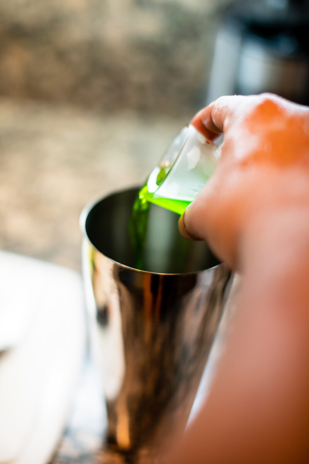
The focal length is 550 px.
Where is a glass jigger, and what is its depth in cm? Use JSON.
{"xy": [182, 171], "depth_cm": 30.1}
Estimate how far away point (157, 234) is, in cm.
39.8
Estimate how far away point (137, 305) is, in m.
0.289
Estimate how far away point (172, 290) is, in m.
0.279
